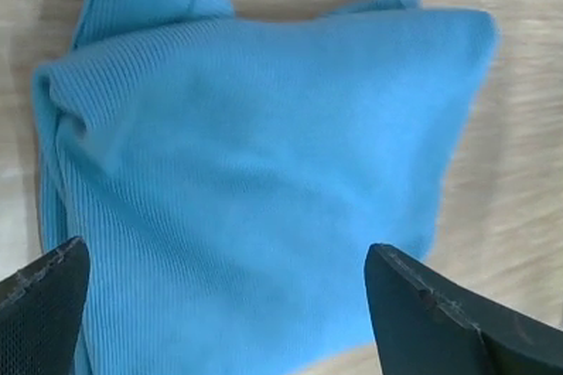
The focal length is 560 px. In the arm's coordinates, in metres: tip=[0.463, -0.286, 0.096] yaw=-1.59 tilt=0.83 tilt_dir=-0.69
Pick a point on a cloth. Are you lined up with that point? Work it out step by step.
Cloth: at (231, 159)
Going straight down, the gripper lands at: (151, 208)
Offset right in the image ≈ 0.028 m
Offset up in the image ≈ 0.015 m
Image right, in the arm's axes = (cos(yaw), sin(yaw)) = (cos(-1.59), sin(-1.59)) = (-0.019, -1.000)
Image up, in the arm's axes = (-sin(yaw), cos(yaw)) = (1.000, -0.019)
Move = offset right * image right + offset up * image up = 0.028 * (-0.019, -1.000) + 0.015 * (1.000, -0.019) = (0.014, -0.028) m
Goal = tip + move = (0.463, -0.286) + (0.014, -0.028) = (0.477, -0.314) m
Length of the move = sqrt(0.014^2 + (-0.028)^2) = 0.031 m
Lined up (within 0.02 m)? 0.031 >= 0.02, so no
